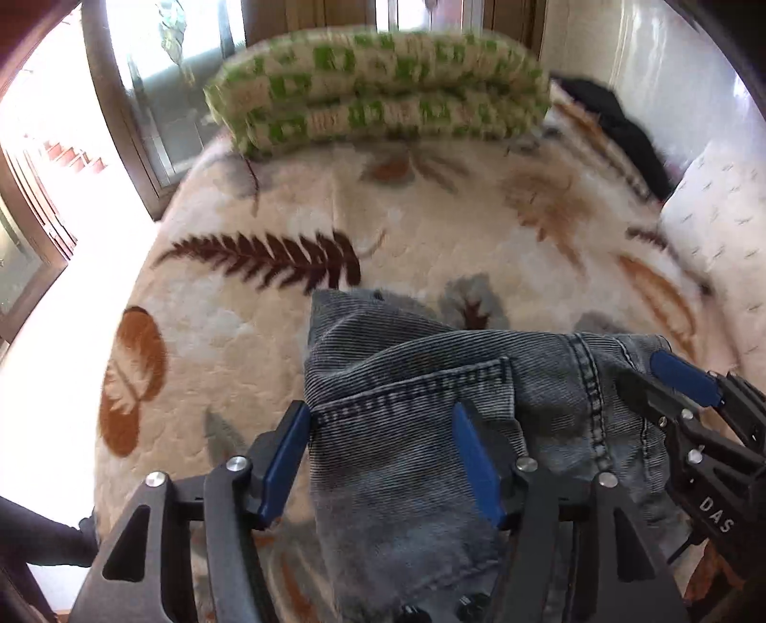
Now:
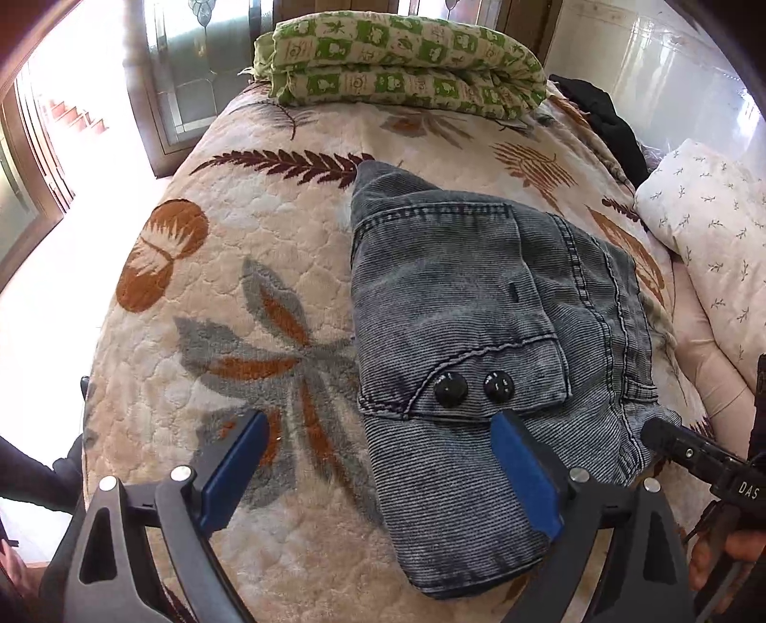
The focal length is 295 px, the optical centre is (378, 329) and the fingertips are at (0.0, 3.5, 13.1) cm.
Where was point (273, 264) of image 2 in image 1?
[235, 420]
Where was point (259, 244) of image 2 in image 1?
[219, 390]
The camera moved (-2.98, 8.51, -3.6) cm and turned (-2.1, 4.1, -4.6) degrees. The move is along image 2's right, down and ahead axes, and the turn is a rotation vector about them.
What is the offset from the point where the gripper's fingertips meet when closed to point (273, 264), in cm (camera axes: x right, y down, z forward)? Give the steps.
Same point in image 1: (235, 420)
Lens distortion: too large to triangulate
Estimated depth ≈ 18.6 cm
Right of the camera ≈ -7.1 cm
Down from the camera ≈ -4.4 cm
From the fingertips = (right, down, depth) − fingertips = (-7.1, -4.4, 18.6) − (0.0, 3.5, 13.1) = (-7.1, -7.9, 5.5) cm
Between the fingers? no
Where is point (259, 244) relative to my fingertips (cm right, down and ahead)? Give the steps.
Same point in image 1: (219, 390)
Lens distortion: too large to triangulate
Estimated depth ≈ 19.3 cm
Right of the camera ≈ -8.5 cm
Down from the camera ≈ -6.1 cm
From the fingertips = (right, down, depth) − fingertips = (-8.5, -6.1, 19.3) − (0.0, 3.5, 13.1) = (-8.5, -9.6, 6.2) cm
Between the fingers? no
